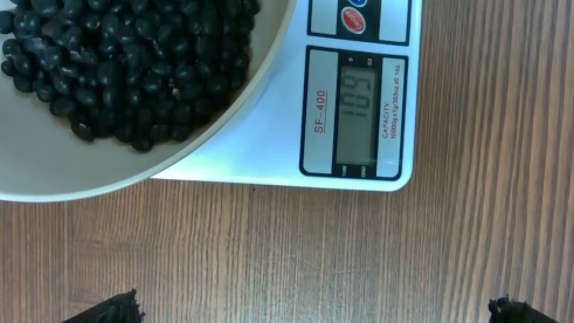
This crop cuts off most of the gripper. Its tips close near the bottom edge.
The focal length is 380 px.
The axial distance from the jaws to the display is 5.1 inches.
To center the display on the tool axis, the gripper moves 0.7 inches right and 0.8 inches up.
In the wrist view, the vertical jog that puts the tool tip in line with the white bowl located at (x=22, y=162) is 0.6 inches up.
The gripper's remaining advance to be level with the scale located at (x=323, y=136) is 4.7 inches.
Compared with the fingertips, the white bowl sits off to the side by 4.6 inches left.
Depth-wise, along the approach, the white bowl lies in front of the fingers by 2.5 inches.
